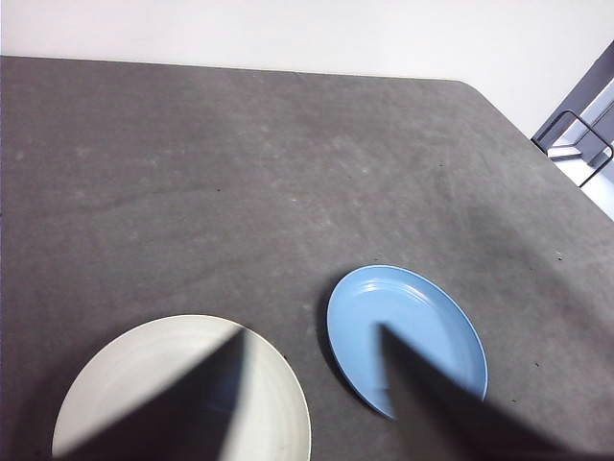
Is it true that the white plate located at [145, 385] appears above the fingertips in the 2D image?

No.

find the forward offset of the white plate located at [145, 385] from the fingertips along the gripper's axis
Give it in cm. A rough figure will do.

Around 21 cm to go.

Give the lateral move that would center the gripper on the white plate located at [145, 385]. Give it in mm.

From here, 150 mm left.

